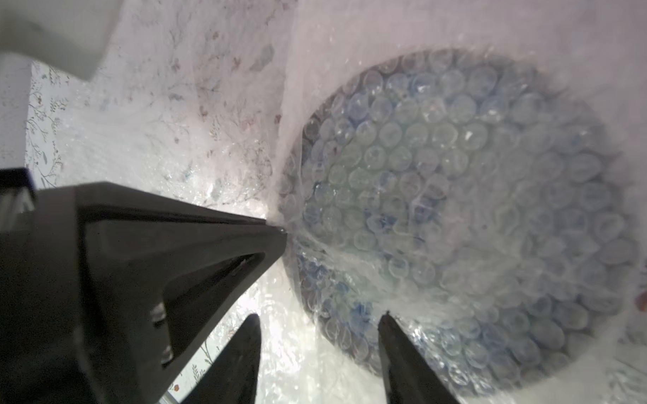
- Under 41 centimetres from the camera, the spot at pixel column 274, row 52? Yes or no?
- Yes.
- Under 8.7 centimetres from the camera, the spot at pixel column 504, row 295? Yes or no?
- No.
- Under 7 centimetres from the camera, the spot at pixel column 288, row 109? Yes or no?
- No.
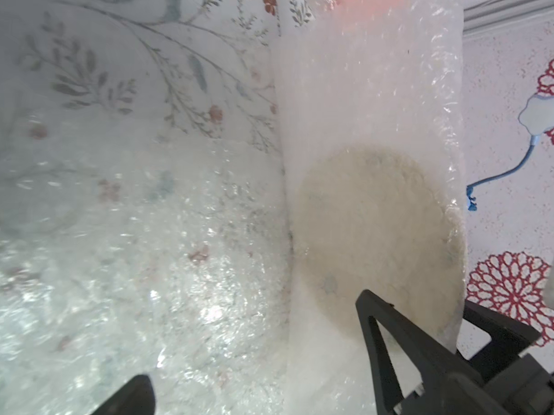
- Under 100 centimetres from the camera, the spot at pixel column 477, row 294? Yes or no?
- Yes.
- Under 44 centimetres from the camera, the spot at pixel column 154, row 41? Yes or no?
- Yes.
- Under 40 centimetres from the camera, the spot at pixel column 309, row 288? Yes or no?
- Yes.
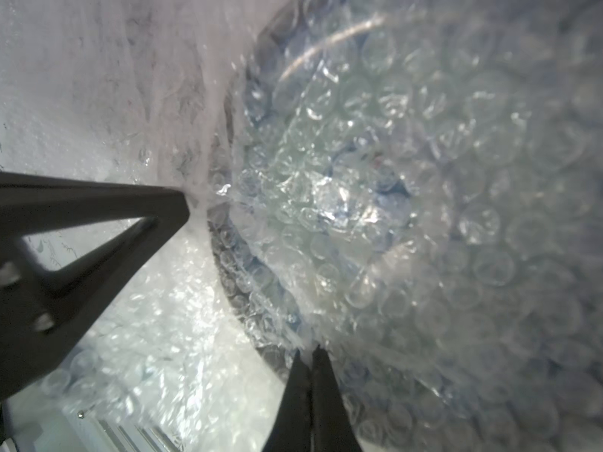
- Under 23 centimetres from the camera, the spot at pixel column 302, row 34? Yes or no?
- Yes.
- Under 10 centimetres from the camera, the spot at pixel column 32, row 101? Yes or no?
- No.
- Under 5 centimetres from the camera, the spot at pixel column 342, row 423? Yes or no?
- No.
